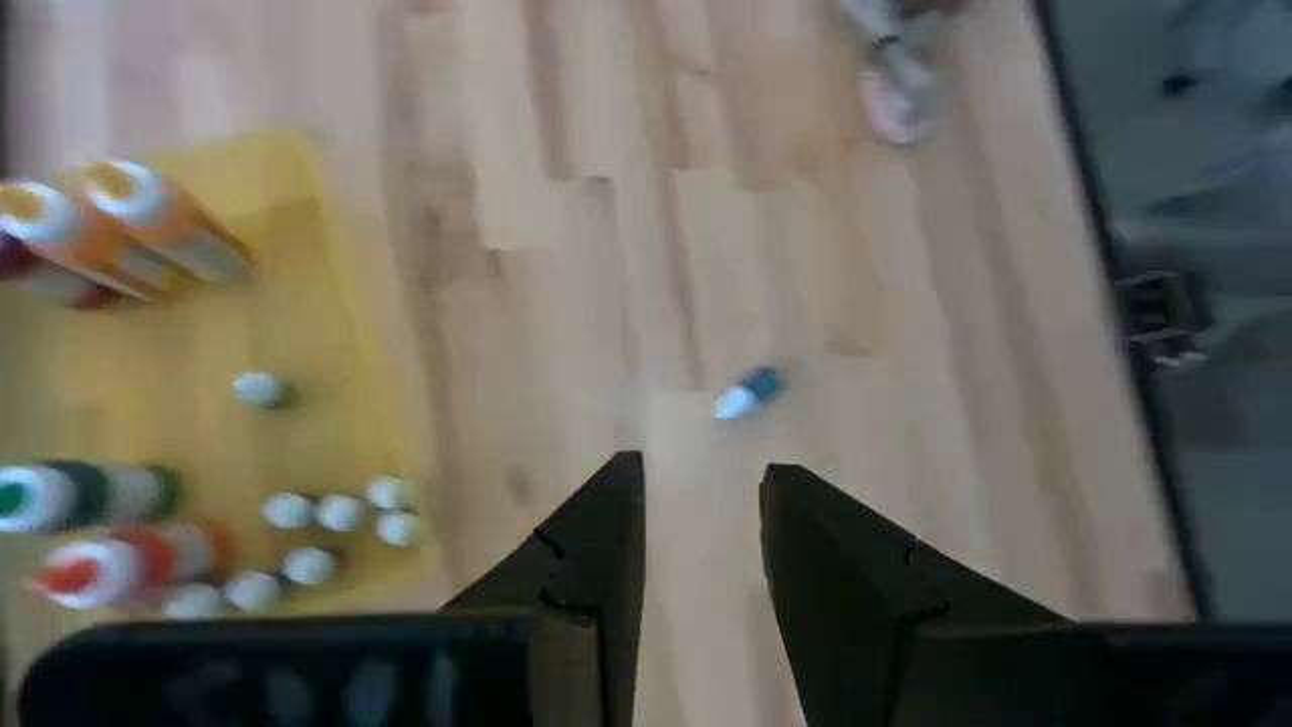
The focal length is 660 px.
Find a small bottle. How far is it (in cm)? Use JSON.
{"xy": [158, 213], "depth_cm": 31.6}
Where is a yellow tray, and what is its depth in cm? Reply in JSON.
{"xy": [124, 374], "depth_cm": 38.0}
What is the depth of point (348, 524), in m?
0.35
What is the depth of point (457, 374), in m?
0.41
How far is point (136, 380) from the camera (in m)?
0.38
